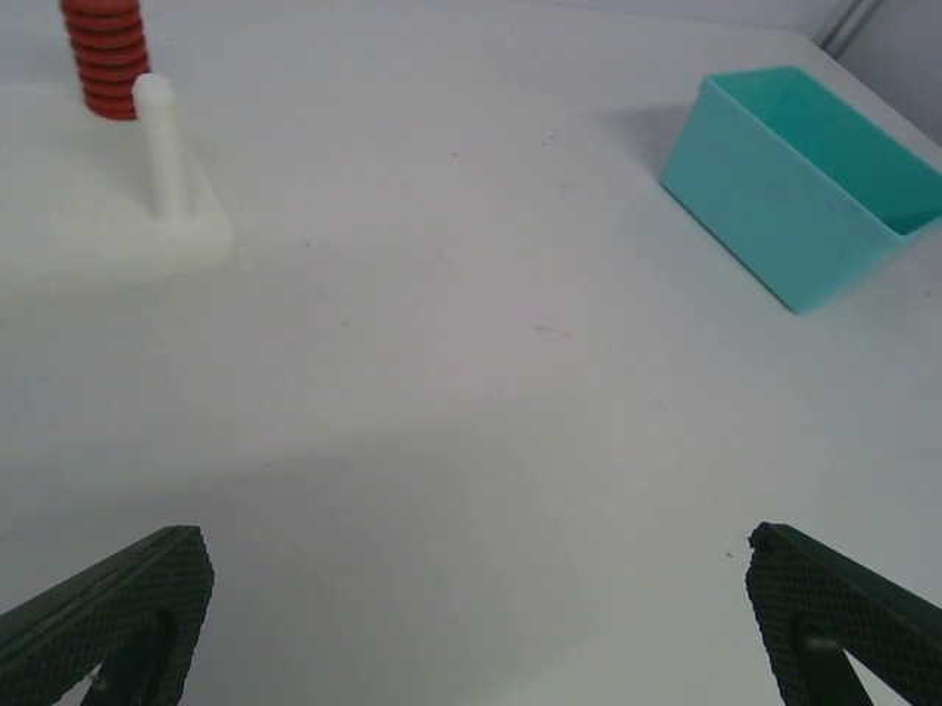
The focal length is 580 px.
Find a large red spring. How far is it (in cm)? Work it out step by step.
Location: (106, 28)
Endpoints: (76, 63), (146, 51)
Span in the image = √((146 - 76)² + (63 - 51)²) = 71 px
Actual span ≈ 2.8 cm
Depth = focal length × actual span / span in the image = 580 × 2.8 / 71 = 22.9 cm
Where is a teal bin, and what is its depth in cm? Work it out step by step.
Location: (797, 183)
Endpoints: (702, 83), (884, 260)
Span in the image = √((884 - 702)² + (260 - 83)²) = 254 px
Actual span ≈ 13.6 cm
Depth = focal length × actual span / span in the image = 580 × 13.6 / 254 = 31.1 cm
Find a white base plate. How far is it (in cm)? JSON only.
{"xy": [80, 231], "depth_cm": 22.4}
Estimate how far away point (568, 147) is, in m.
0.38
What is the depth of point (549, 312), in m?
0.28
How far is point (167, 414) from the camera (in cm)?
20.3
